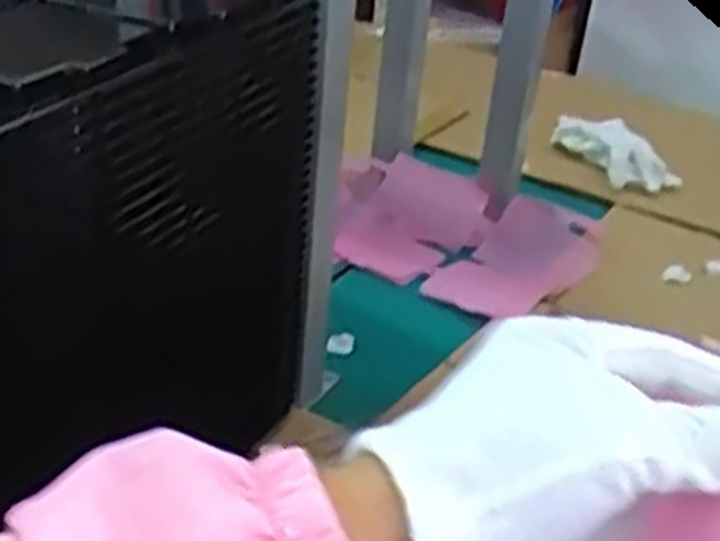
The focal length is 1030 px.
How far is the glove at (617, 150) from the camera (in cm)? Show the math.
Edge pixels: (563, 115), (667, 188)
Real size ≈ 13.0 cm
Size in the image = √((667 − 563)² + (188 − 115)²) = 127 px
Depth = focal length × real size ÷ size in the image = 1030 × 13.0 ÷ 127 = 105.4 cm
